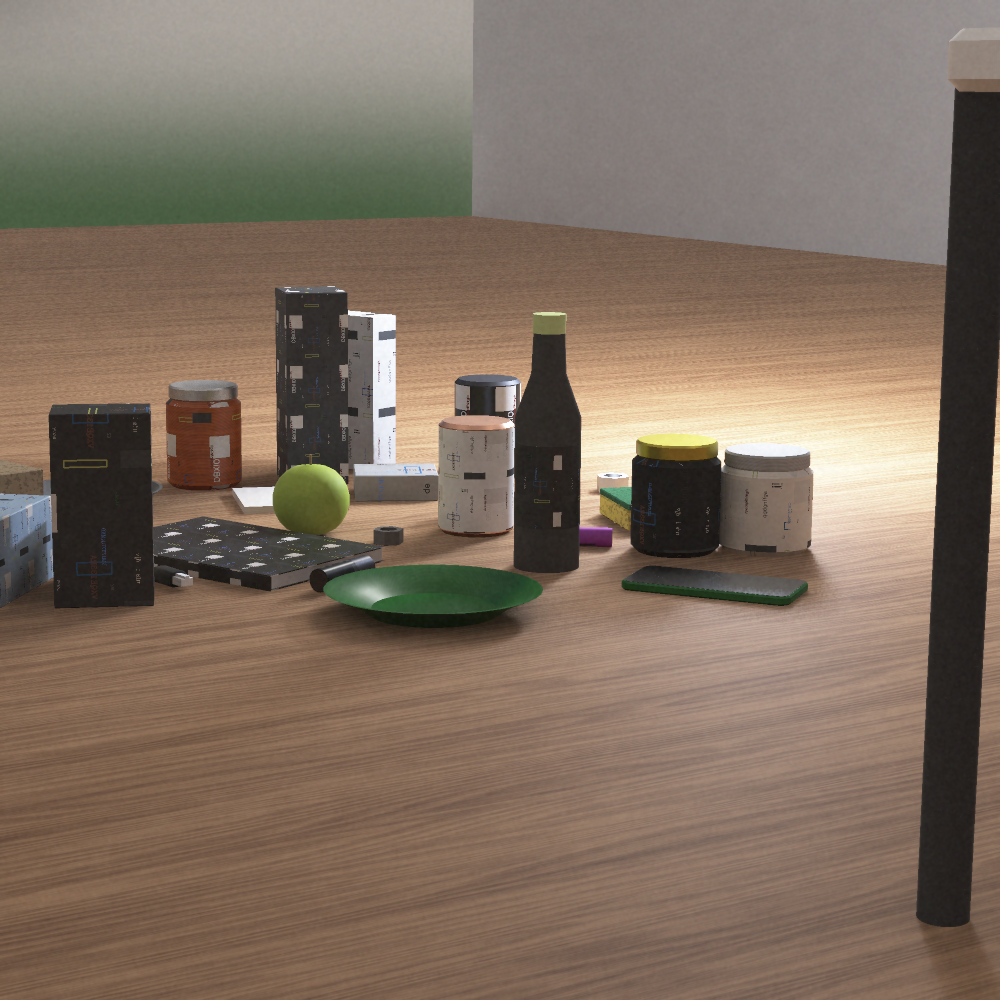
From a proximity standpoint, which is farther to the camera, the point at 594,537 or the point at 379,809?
the point at 594,537

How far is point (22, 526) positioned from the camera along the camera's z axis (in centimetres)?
185.5

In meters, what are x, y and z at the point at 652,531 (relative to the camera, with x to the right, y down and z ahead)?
(0.142, 0.029, 2.031)

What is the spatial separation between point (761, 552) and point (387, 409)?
59.1 centimetres

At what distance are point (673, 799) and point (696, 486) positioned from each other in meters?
0.71

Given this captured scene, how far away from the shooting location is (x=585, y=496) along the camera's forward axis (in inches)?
91.99

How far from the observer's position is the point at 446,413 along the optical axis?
292.0 centimetres

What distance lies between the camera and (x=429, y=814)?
1.31 m

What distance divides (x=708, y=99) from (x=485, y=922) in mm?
5285

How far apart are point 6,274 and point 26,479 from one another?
298.8 centimetres

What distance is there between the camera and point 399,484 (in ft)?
7.54

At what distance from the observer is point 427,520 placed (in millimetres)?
2200

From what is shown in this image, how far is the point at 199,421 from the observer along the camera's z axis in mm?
2330

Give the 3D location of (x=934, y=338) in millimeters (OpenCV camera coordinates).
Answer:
(767, -285, 3853)

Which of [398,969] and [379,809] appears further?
[379,809]

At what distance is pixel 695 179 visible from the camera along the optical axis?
6.30 metres
